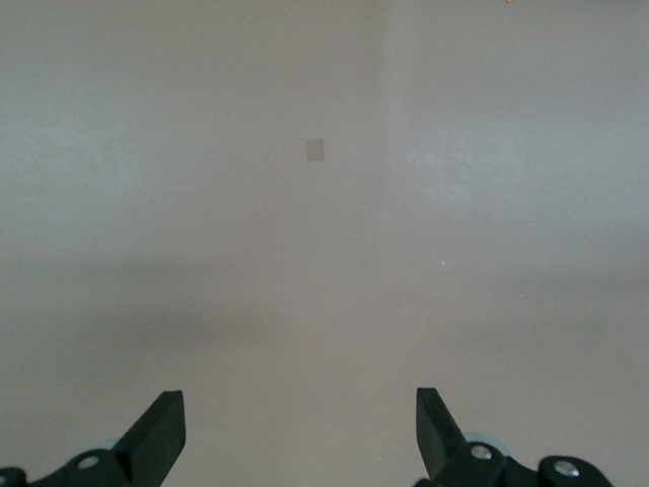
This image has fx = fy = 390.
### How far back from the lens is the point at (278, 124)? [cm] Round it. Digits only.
54

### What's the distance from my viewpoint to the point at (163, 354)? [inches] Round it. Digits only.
22

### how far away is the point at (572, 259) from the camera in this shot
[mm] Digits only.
584

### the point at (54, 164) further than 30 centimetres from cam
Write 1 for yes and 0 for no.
1

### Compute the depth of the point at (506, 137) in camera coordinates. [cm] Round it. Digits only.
56

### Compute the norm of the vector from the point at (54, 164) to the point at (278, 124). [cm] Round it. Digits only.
31

